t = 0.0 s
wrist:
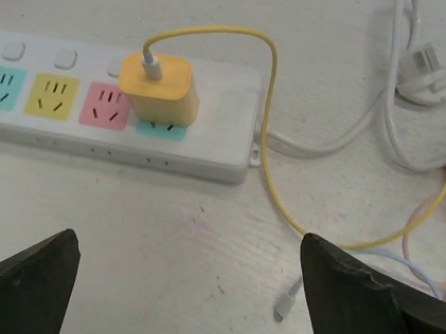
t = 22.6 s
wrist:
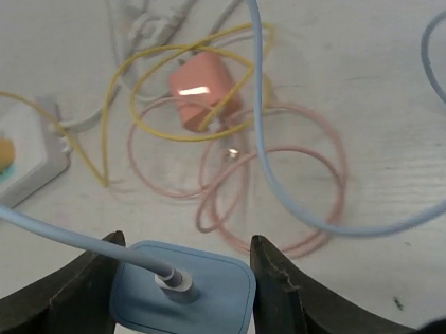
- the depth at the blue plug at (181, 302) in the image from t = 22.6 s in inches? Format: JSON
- {"answer_in": 4.4}
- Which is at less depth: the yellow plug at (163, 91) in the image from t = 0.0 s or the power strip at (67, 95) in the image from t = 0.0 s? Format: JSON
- {"answer": "yellow plug"}
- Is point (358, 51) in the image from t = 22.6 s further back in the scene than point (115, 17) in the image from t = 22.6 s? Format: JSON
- {"answer": false}
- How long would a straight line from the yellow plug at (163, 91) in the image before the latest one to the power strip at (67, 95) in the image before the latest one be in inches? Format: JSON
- {"answer_in": 3.6}
